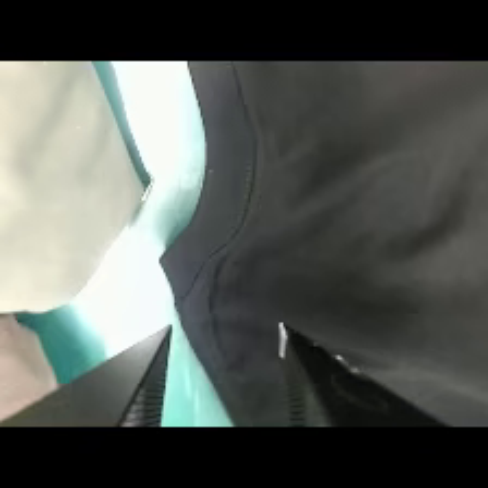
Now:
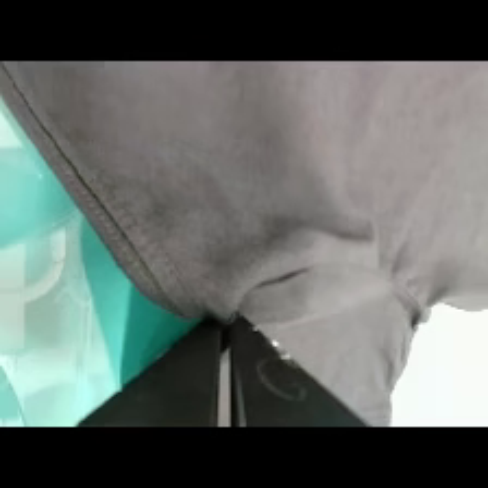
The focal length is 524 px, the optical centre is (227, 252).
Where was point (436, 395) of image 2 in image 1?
out of view
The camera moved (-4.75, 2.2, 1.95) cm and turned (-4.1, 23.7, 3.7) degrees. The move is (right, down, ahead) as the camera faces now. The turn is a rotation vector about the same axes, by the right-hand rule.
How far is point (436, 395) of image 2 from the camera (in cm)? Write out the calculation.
Same point in image 1: out of view, so can't triangulate
Depth ≈ 40.7 cm
